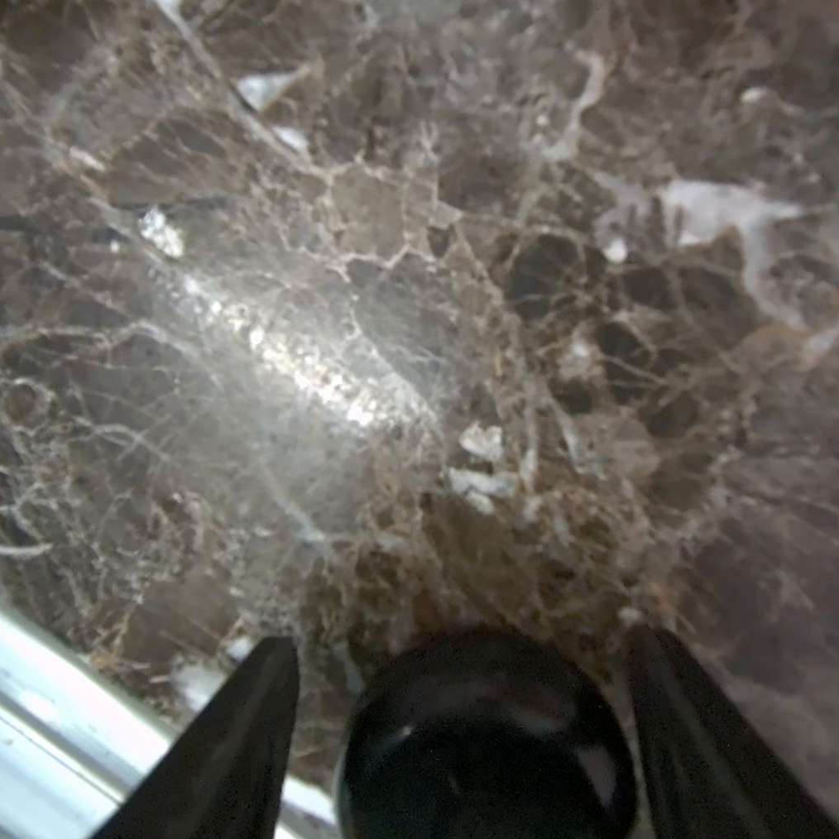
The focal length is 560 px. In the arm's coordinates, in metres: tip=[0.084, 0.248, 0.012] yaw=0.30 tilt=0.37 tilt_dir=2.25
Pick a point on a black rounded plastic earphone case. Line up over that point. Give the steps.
Black rounded plastic earphone case: pixel (459, 776)
Spot straight below the gripper: (459, 669)
Error right in the image ≈ 0.002 m
Error up in the image ≈ -0.007 m
Image right, in the arm's axes = (cos(yaw), sin(yaw)) = (cos(0.30), sin(0.30)) = (0.955, 0.296)
Image up, in the arm's axes = (-sin(yaw), cos(yaw)) = (-0.296, 0.955)
Move = error right × image right + error up × image up = 0.002 × (0.955, 0.296) + (-0.007) × (-0.296, 0.955) = (0.004, -0.006) m
Goal = tip + move = (0.084, 0.248) + (0.004, -0.006) = (0.088, 0.242) m
Length of the move = √(0.004² + (-0.006)²) = 0.007 m
Lined up to begin with (within 0.02 m)? 0.007 < 0.02, so yes
